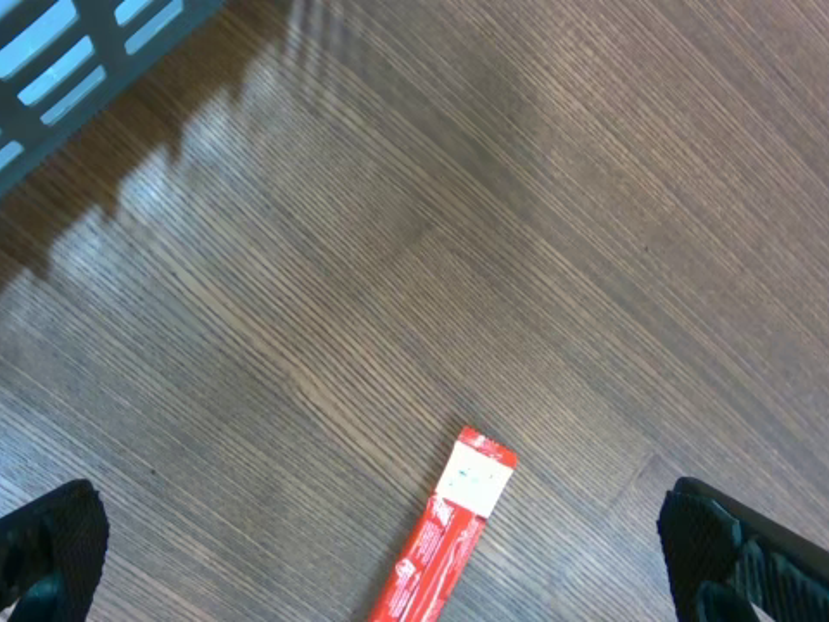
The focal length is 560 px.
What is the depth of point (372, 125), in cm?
25.8
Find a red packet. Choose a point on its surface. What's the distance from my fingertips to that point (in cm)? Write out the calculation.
Where the fingertips would meet: pixel (380, 511), depth: about 9.5 cm
Red packet: pixel (479, 469), depth: about 25.5 cm
Forward = object depth - fingertip depth = 25.5 - 9.5 = 16.0 cm
Right of the fingertips: about 4.3 cm
Down from the fingertips: about 3.7 cm
Distance = sqrt(forward^2 + right^2 + down^2) = sqrt(16.0^2 + 4.3^2 + 3.7^2) = 17.0 cm
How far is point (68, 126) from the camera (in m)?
0.209
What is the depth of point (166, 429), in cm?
23.4
